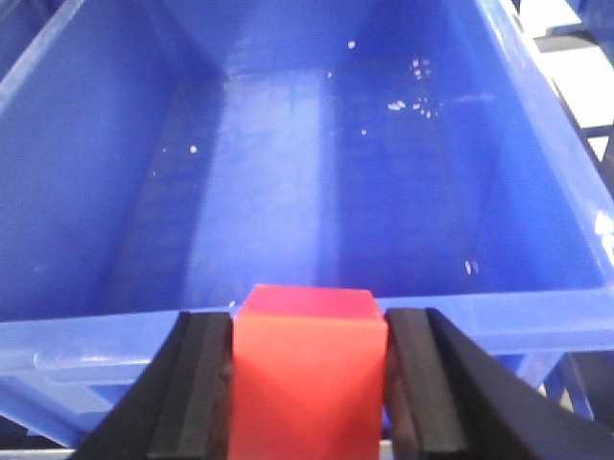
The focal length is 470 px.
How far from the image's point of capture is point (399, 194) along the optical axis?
43.9cm

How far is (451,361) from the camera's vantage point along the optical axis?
90 mm

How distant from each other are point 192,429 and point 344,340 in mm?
37

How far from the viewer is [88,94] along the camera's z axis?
418 mm

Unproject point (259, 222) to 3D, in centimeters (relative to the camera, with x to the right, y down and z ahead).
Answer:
(-4.4, 0.8, 44.1)

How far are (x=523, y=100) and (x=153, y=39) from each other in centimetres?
44.2

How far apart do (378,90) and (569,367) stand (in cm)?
34.0

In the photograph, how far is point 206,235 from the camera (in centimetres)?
44.0

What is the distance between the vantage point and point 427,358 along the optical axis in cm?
9.3

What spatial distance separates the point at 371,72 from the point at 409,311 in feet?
1.67

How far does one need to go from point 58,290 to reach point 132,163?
0.542ft

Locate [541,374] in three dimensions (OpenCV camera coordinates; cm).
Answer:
(11.3, 7.8, 23.1)

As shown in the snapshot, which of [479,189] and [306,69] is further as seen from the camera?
[306,69]

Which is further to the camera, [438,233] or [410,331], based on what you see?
[438,233]

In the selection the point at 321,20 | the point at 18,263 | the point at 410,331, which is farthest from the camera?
the point at 321,20

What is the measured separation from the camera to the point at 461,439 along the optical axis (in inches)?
2.89

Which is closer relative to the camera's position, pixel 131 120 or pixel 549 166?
pixel 549 166

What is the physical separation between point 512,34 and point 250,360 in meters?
0.27

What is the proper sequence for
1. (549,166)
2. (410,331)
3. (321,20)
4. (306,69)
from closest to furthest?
(410,331) < (549,166) < (321,20) < (306,69)

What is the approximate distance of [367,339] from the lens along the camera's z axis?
9.9cm

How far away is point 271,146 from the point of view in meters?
0.51

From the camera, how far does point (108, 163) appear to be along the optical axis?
0.43m

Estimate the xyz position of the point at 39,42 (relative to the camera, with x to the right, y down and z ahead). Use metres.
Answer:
(-0.209, -0.135, 0.377)
